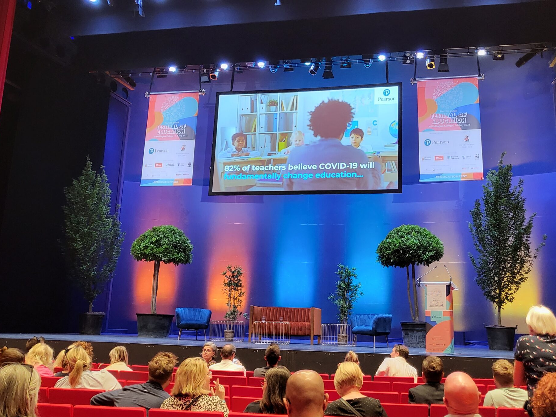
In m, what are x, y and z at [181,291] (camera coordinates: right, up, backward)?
(-2.22, -1.92, -12.64)

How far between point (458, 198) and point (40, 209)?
8582mm

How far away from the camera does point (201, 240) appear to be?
12759 millimetres

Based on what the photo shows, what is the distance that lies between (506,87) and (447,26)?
295 cm

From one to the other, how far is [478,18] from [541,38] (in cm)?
111

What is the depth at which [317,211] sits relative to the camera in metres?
12.3

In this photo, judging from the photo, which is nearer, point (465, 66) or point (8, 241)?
point (8, 241)

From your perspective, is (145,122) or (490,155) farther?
(145,122)

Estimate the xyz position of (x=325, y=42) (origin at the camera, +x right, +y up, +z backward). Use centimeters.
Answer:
(90, 313, -991)

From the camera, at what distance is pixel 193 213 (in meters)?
12.9

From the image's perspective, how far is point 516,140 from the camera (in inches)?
438

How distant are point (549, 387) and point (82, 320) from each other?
9405 millimetres

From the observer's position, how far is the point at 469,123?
1078cm

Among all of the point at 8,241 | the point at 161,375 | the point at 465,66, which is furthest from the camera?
the point at 465,66

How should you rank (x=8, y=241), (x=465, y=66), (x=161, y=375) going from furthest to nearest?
(x=465, y=66) → (x=8, y=241) → (x=161, y=375)

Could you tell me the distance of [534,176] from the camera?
10.8 meters

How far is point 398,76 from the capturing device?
12249 millimetres

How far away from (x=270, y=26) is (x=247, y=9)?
1.81ft

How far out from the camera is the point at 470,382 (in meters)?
2.33

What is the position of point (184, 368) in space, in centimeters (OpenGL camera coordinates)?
(-51, -88, -304)

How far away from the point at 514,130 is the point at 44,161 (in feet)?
32.0

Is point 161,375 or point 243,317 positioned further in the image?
point 243,317

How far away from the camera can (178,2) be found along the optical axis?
1040 centimetres
